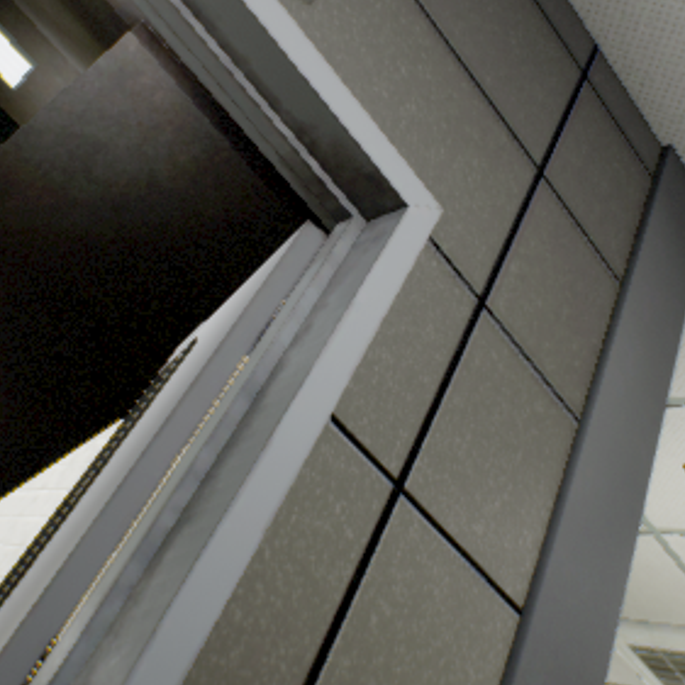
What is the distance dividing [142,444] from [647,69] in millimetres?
1946

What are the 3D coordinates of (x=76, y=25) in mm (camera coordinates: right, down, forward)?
(-1576, -1892, 4402)

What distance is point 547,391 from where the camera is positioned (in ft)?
6.31

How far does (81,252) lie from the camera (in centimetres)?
387

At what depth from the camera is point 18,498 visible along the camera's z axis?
466cm

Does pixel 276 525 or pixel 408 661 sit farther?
pixel 408 661

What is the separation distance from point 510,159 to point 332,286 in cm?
69

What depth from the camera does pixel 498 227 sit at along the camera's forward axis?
6.24ft

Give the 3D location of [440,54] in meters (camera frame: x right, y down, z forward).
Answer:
(0.24, -0.72, 1.86)

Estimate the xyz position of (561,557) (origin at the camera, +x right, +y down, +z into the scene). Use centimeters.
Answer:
(48, 46, 181)

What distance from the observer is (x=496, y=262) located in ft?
6.14

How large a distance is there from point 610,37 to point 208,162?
1903 millimetres

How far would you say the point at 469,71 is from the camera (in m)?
1.93

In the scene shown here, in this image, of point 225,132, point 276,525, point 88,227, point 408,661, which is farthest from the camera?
point 88,227

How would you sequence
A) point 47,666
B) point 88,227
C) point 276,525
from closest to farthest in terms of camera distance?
1. point 47,666
2. point 276,525
3. point 88,227

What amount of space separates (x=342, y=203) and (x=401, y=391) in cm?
44

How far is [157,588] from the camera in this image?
1231mm

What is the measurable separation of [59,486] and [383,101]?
3.37 m

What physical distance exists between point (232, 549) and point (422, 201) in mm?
835

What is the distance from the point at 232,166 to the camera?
141 inches

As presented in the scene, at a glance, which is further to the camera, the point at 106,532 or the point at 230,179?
the point at 230,179

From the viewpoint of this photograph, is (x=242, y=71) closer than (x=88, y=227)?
Yes

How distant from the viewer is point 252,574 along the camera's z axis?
1.30 metres
